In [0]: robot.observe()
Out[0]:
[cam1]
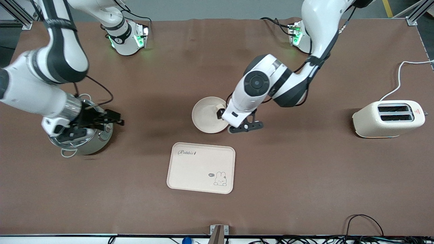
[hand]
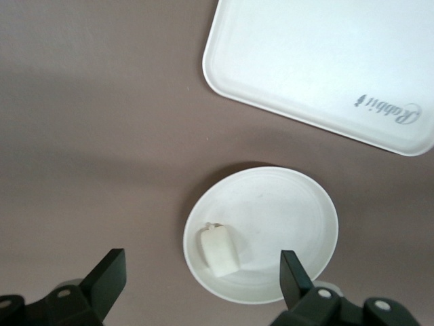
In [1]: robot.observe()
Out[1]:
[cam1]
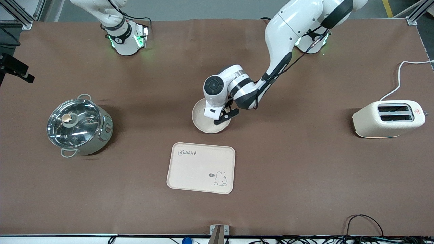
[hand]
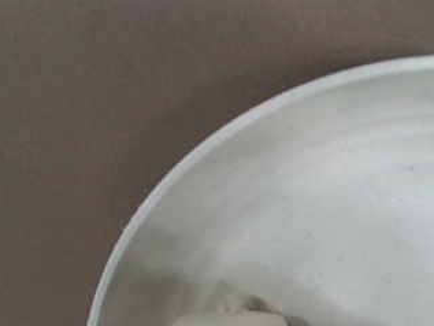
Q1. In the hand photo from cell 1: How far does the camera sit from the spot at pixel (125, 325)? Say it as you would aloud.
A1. six inches

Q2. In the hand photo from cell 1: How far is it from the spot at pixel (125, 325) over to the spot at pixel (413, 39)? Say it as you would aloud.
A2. four inches

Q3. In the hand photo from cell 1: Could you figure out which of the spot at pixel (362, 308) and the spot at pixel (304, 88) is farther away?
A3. the spot at pixel (362, 308)

